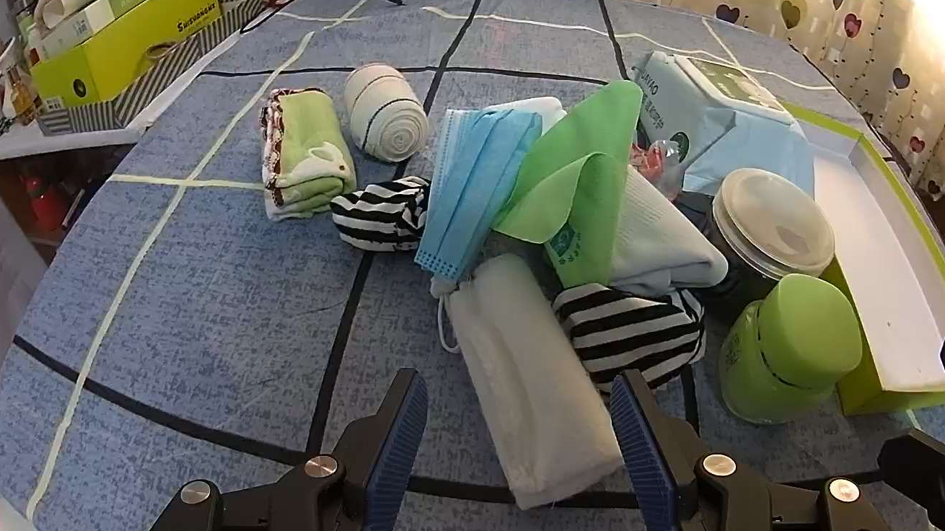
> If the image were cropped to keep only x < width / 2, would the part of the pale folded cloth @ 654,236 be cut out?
Yes.
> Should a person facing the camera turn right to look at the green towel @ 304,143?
Yes.
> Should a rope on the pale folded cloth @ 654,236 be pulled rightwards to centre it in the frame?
No.
